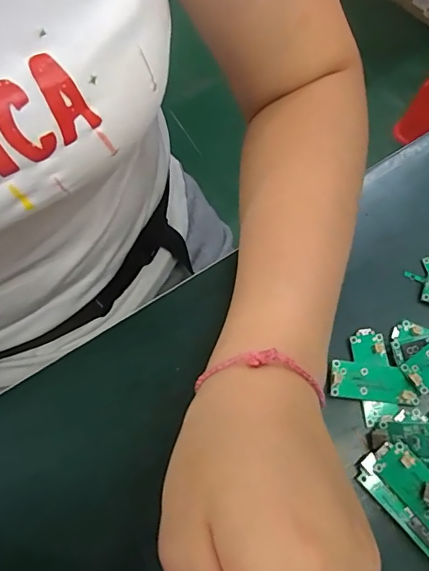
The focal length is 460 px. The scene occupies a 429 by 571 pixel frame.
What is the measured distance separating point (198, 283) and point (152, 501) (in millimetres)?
110

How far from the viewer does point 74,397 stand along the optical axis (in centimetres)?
25.8

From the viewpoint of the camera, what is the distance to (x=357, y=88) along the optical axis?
26.4 centimetres

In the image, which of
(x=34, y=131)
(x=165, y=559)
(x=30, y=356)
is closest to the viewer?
(x=165, y=559)

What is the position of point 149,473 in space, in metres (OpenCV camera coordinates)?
(-0.031, 0.092, 0.240)

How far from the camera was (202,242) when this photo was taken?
1.454 ft

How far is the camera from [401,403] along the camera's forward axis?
240mm

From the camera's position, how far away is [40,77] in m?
0.160

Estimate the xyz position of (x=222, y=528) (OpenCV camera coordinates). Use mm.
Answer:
(3, 63, 127)

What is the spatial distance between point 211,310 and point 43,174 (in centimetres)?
10.9

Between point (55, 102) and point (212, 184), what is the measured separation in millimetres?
320

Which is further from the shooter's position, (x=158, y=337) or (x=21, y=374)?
(x=21, y=374)

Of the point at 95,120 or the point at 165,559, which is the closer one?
the point at 165,559

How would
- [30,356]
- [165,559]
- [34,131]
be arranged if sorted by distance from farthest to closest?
[30,356], [34,131], [165,559]

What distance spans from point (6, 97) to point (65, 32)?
3.0cm

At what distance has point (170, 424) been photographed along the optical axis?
24.7 cm

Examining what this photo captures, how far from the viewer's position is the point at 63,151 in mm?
181

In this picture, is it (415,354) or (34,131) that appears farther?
(415,354)

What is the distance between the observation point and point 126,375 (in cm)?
26.0

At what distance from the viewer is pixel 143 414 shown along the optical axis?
252mm

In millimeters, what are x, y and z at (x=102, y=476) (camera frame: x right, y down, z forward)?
(-54, 93, 242)

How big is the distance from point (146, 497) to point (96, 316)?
0.513 feet

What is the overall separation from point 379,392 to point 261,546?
0.146m
